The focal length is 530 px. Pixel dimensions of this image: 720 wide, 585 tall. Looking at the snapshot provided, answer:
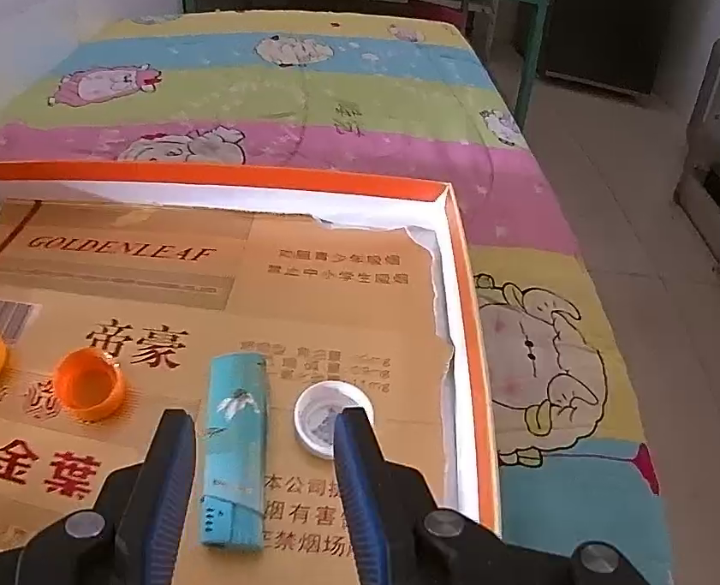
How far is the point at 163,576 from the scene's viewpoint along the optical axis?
7.5 cm

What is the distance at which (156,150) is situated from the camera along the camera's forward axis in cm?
35.2

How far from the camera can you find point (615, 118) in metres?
1.842

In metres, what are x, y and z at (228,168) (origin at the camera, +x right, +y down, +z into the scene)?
(-0.074, -0.071, 0.286)

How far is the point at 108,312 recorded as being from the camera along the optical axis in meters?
0.233

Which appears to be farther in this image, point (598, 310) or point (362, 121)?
point (362, 121)

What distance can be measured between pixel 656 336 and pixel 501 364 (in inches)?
38.40

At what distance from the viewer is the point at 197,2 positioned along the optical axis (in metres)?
1.026

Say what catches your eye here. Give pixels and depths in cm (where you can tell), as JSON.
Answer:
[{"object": "orange-rimmed cardboard tray", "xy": [472, 341], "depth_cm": 21.8}, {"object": "white cap", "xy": [330, 415]}, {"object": "teal lighter", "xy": [232, 452], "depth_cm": 18.3}, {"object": "orange cap", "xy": [88, 384], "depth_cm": 20.2}]

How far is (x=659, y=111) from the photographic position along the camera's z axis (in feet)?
6.533

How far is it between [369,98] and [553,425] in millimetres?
331

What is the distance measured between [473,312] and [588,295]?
109 millimetres

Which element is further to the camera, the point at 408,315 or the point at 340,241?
the point at 340,241

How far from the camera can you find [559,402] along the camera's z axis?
233 millimetres

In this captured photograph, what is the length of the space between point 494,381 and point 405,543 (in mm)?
168

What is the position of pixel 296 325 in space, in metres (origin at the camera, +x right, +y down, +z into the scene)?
(-0.029, 0.015, 0.244)

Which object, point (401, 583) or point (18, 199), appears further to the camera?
point (18, 199)

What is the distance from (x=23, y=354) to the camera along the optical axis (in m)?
0.209
